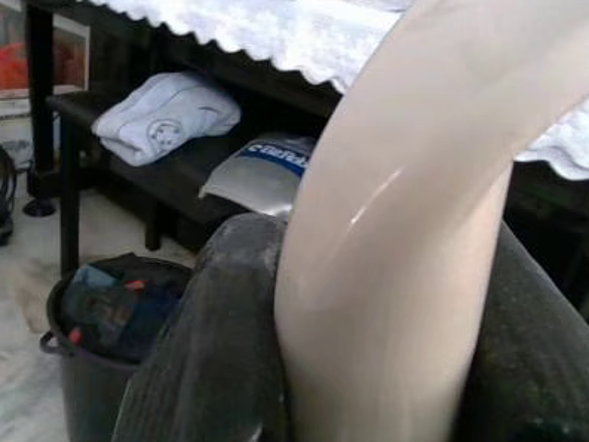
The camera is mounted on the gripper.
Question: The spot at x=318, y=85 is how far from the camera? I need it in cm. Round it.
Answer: 89

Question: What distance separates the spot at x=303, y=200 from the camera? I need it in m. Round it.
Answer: 0.06

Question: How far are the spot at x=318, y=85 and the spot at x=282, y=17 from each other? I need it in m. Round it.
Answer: 0.11

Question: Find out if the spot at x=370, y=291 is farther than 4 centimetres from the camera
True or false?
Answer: True.

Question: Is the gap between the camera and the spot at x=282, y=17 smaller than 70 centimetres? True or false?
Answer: False.

